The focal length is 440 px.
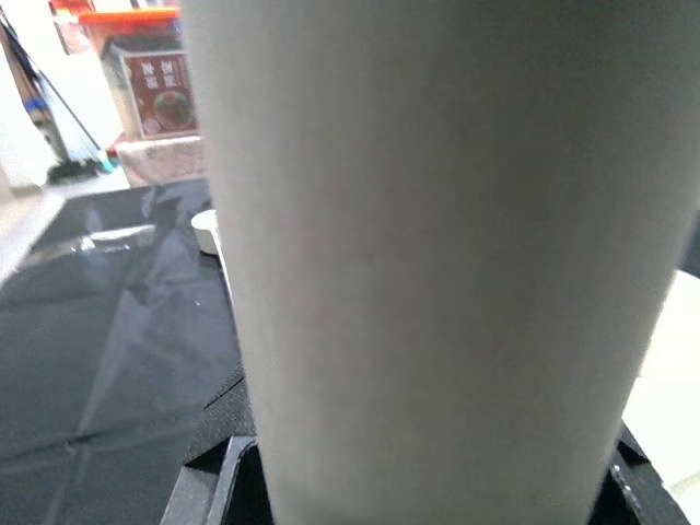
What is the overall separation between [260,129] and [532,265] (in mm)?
28

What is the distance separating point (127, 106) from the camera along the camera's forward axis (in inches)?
43.20

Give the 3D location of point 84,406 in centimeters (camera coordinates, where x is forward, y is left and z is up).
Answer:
(33.4, 20.2, -11.2)

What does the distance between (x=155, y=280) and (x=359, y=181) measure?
19.73 inches

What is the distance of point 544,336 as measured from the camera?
0.145 ft

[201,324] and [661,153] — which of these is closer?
[661,153]

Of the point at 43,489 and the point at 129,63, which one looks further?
the point at 129,63

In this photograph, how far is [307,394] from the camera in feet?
0.173

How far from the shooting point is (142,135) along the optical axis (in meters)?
1.124

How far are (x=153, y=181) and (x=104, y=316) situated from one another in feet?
2.614

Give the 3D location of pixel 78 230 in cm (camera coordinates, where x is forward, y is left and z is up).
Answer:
(63.3, 39.3, 4.3)

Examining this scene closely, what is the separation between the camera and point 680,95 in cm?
3.7

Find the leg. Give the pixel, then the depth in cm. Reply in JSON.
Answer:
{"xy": [438, 252], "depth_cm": 4.1}

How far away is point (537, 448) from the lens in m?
0.052

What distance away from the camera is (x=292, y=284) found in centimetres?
4.7

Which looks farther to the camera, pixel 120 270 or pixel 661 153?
pixel 120 270

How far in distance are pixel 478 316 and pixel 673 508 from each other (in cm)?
4.7

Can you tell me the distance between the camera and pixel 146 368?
0.366 m
